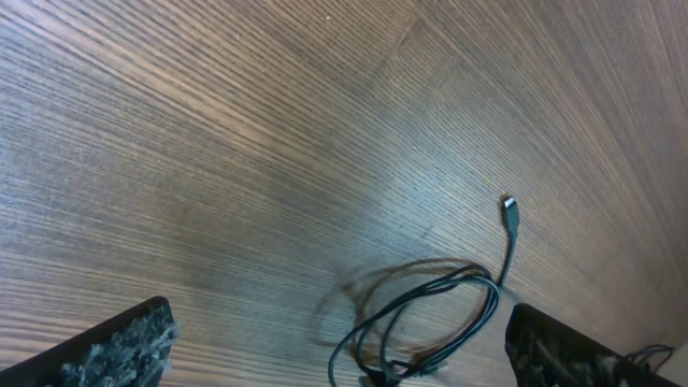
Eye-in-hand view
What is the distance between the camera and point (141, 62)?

Looks like 136 mm.

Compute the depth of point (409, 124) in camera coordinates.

200 mm.

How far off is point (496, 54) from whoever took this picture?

Roughly 202 mm from the viewpoint.

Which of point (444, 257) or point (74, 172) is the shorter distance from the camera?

Point (74, 172) is closer.

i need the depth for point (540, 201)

The depth is 285 mm.

